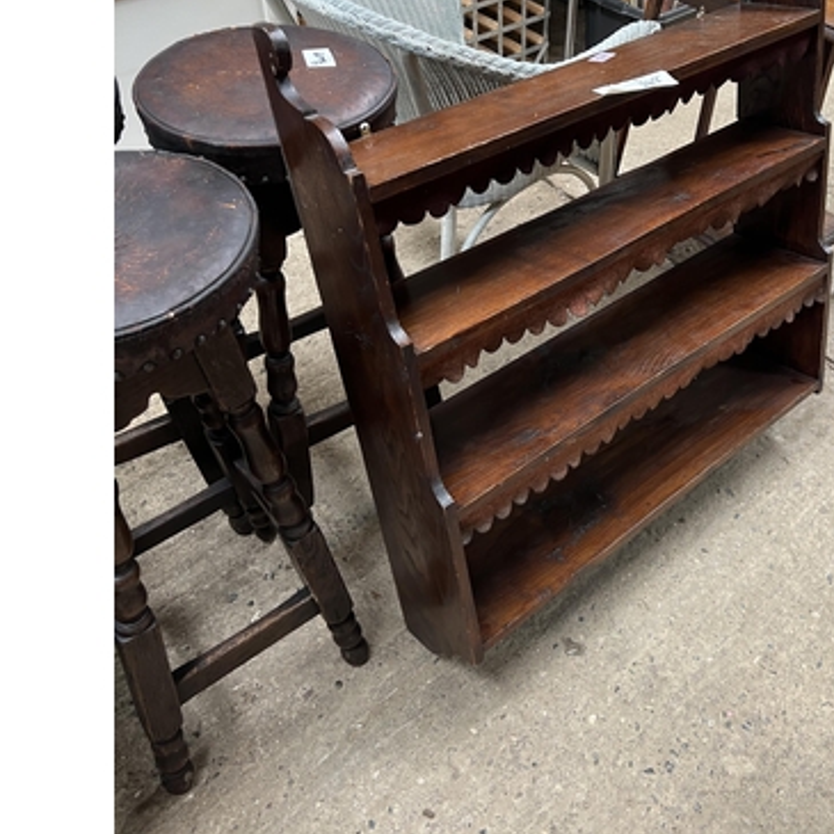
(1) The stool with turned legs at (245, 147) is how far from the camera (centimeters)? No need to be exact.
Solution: 158 cm
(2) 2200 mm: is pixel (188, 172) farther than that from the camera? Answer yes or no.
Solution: no
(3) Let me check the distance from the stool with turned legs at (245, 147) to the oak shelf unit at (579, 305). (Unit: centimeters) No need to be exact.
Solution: 48 cm
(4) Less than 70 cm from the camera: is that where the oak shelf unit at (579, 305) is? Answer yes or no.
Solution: no
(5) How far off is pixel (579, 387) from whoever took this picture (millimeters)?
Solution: 1748 mm
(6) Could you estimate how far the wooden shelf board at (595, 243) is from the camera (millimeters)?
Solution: 1622 mm
